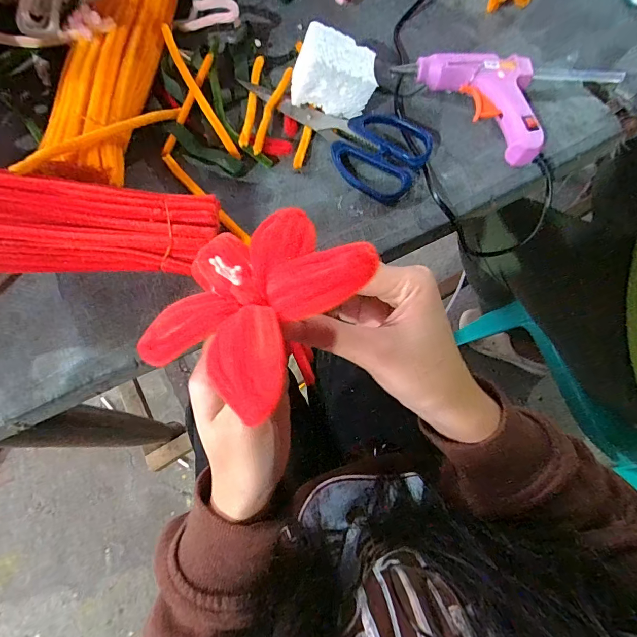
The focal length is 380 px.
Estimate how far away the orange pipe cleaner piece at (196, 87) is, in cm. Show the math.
Edges: (162, 25), (238, 158)
Physical size ≈ 13.2 cm
Apparent size = sqrt((238 - 162)^2 + (158 - 25)^2) = 153 px
Depth = focal length * physical size / apparent size = 380 * 13.2 / 153 = 32.8 cm
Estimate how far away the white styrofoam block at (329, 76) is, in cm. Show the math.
Edges: (350, 36), (323, 112)
Physical size ≈ 6.7 cm
Apparent size = sqrt((350 - 323)^2 + (112 - 36)^2) = 81 px
Depth = focal length * physical size / apparent size = 380 * 6.7 / 81 = 31.4 cm
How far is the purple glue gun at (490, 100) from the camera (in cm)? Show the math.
Edges: (418, 57), (539, 153)
Physical size ≈ 13.6 cm
Apparent size = sqrt((539 - 418)^2 + (153 - 57)^2) = 154 px
Depth = focal length * physical size / apparent size = 380 * 13.6 / 154 = 33.6 cm
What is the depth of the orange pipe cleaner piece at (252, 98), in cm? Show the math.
Edges: (261, 55), (243, 148)
Physical size ≈ 8.4 cm
Apparent size = sqrt((261 - 243)^2 + (148 - 55)^2) = 95 px
Depth = focal length * physical size / apparent size = 380 * 8.4 / 95 = 33.6 cm
